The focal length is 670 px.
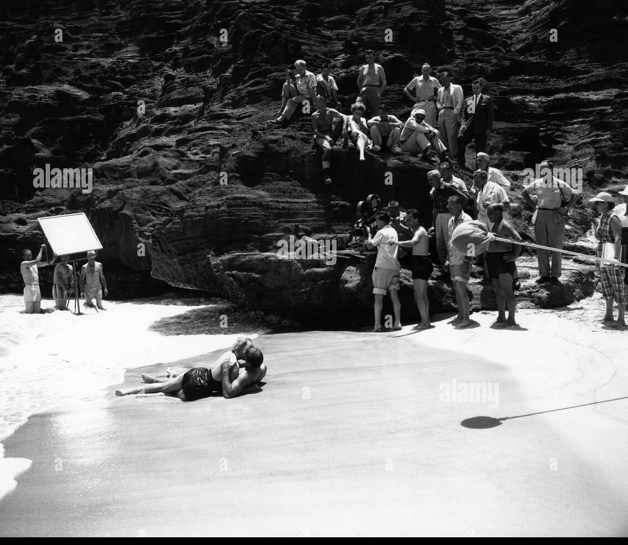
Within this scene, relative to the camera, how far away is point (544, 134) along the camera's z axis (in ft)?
60.0

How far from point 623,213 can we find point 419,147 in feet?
12.6

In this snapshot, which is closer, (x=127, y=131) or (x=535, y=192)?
(x=535, y=192)

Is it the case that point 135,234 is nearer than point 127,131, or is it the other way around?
point 135,234

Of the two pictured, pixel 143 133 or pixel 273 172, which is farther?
pixel 143 133

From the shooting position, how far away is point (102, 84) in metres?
24.9

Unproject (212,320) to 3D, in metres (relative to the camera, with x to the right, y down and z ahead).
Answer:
(-1.90, 0.91, 12.45)

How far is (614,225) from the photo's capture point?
765cm

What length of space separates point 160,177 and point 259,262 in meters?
6.95

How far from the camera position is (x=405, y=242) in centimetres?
900

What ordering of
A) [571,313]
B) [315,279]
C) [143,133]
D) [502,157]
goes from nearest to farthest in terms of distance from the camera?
1. [571,313]
2. [315,279]
3. [502,157]
4. [143,133]

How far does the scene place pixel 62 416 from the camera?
626 cm

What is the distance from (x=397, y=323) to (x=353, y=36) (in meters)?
14.9

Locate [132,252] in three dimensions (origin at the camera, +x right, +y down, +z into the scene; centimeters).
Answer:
(-424, -47, 1550)

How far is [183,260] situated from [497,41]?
17.3 metres

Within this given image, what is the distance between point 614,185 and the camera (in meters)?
15.4

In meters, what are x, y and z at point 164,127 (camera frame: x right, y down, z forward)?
(-4.46, -4.32, 19.79)

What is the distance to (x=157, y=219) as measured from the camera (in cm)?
1460

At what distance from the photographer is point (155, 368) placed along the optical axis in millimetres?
8379

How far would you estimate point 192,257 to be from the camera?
1143 centimetres

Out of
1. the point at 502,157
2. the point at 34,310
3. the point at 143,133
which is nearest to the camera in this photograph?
the point at 34,310

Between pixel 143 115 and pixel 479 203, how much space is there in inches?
618

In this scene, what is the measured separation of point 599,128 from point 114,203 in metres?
12.5
